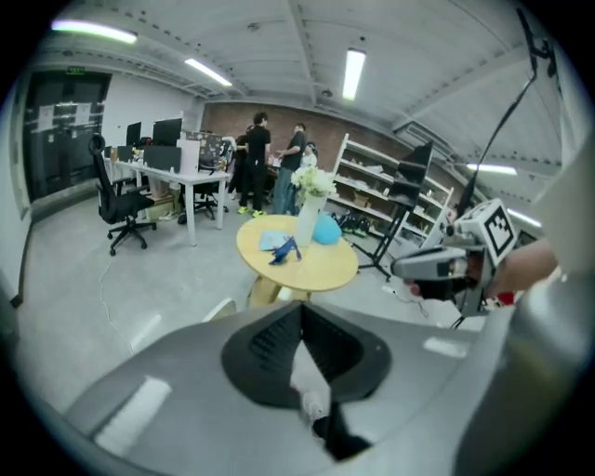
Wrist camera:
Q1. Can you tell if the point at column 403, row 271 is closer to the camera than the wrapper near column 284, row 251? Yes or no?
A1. Yes.

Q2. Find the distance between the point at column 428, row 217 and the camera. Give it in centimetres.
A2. Close to 262.1 cm.

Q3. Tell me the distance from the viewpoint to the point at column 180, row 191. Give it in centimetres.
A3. The camera is 147.8 cm from the point at column 180, row 191.

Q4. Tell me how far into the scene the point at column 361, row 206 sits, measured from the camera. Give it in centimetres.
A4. Depth: 304.5 cm.

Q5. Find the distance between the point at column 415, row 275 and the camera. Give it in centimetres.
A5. It's about 14.2 cm away.

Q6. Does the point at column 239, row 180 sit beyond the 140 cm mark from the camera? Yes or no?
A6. Yes.

